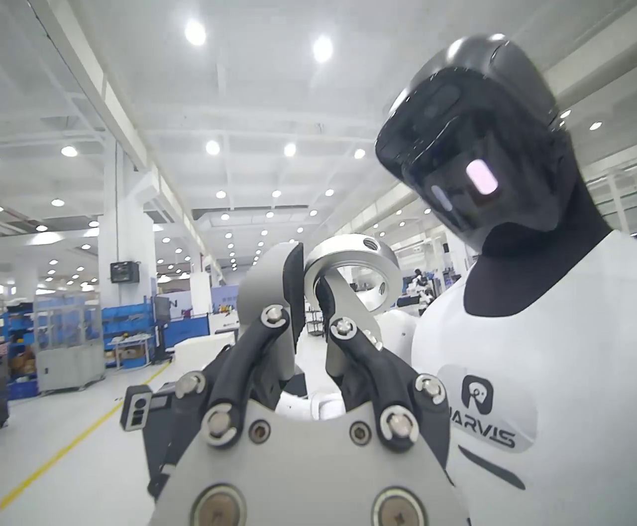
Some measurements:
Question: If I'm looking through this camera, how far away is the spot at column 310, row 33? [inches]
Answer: approximately 117.9in

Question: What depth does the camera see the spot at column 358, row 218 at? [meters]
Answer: approximately 8.057m

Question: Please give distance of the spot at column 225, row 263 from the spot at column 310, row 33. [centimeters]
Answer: approximately 634.7cm

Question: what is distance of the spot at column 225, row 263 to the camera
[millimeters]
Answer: approximately 7839mm

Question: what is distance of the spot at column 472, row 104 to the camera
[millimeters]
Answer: approximately 198mm

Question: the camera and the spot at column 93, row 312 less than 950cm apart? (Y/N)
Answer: Y

